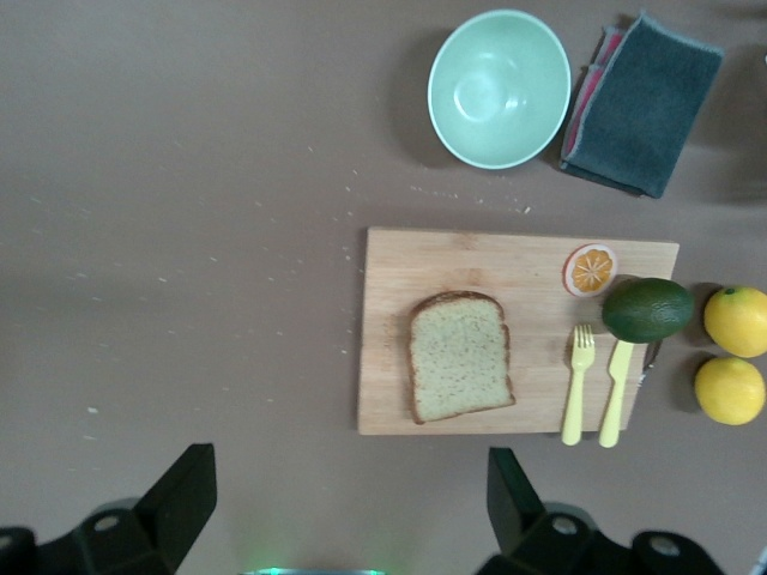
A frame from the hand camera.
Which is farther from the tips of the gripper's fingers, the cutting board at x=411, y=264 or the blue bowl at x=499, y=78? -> The blue bowl
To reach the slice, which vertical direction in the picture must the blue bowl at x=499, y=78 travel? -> Down
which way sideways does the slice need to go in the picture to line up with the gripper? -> Left
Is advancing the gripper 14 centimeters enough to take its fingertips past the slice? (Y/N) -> N
